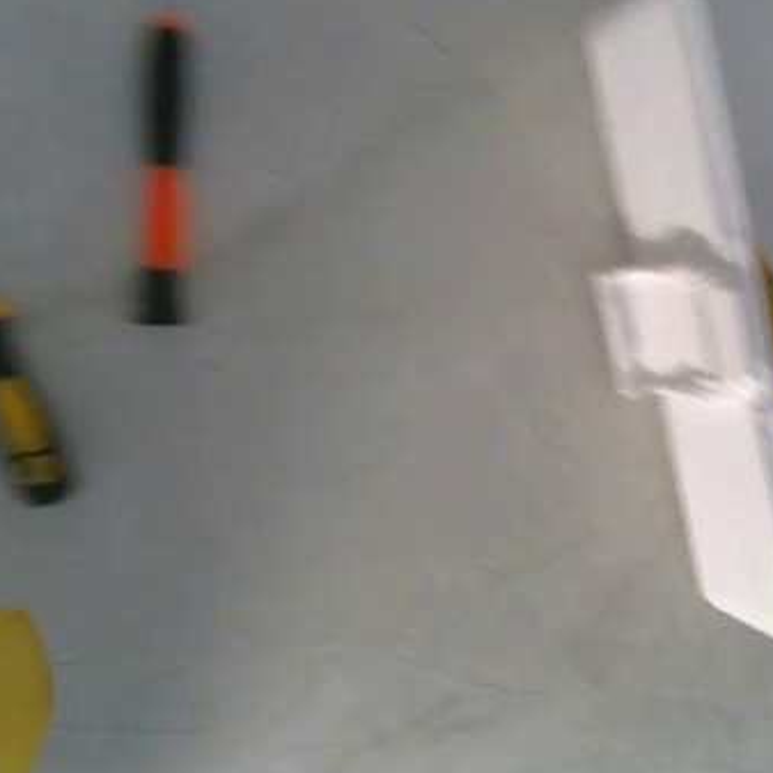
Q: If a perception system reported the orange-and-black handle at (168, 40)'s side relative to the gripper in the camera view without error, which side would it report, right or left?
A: left
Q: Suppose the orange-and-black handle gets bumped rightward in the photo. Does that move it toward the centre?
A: yes
